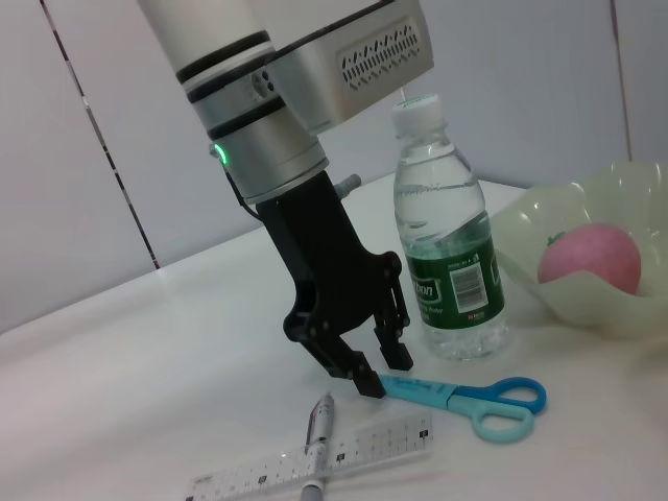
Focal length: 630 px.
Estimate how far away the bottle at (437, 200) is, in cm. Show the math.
Real size ~ 17.7 cm
Endpoints: (414, 99), (474, 357)
Size in pixels = sqrt((474 - 414)**2 + (357 - 99)**2) = 265 px
Depth = focal length * real size / size in pixels = 630 * 17.7 / 265 = 42.1 cm
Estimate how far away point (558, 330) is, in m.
0.445
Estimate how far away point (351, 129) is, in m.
0.892
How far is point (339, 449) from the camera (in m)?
0.386
